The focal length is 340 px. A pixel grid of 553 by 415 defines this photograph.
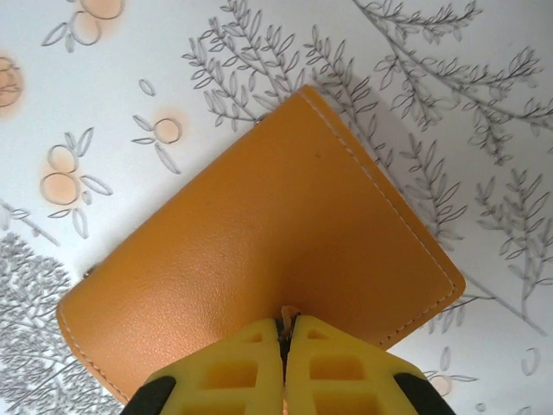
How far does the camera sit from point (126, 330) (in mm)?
103

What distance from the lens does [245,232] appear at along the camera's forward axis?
0.315 ft

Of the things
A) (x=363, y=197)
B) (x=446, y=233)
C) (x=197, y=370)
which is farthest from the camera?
(x=446, y=233)

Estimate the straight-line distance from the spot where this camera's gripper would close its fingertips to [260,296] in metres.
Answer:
0.013

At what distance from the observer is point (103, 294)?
102mm

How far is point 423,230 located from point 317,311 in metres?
0.038

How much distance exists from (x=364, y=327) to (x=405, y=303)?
0.014 meters

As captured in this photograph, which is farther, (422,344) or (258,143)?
(422,344)

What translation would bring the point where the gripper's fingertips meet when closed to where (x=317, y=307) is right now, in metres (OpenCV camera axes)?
(0.010, -0.007, 0.004)

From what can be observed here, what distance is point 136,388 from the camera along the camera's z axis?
106 millimetres

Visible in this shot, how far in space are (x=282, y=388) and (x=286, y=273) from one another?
0.040m

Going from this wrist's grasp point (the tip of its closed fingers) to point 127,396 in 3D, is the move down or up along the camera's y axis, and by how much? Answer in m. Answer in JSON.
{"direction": "down", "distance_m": 0.025}

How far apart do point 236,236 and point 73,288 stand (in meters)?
0.058

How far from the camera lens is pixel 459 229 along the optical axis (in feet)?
0.370

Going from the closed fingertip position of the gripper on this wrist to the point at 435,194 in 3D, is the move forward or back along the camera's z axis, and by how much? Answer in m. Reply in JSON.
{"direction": "forward", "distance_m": 0.017}

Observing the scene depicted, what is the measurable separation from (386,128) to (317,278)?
52 millimetres

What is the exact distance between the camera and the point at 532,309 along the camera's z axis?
0.117 metres

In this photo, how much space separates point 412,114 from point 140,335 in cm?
10.9

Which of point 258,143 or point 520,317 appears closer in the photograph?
point 258,143

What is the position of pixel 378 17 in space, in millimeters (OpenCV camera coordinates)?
(30, -57, 101)

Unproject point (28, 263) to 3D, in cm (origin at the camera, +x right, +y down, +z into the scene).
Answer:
(-8.9, 2.0, 11.8)

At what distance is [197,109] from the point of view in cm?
10.7

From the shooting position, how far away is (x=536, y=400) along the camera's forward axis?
124mm

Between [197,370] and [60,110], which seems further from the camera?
[60,110]

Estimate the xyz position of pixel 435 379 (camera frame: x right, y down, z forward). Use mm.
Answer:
(58, 64, 123)

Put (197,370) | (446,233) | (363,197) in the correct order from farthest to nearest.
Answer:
(446,233), (363,197), (197,370)

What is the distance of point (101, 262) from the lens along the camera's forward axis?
10.6cm
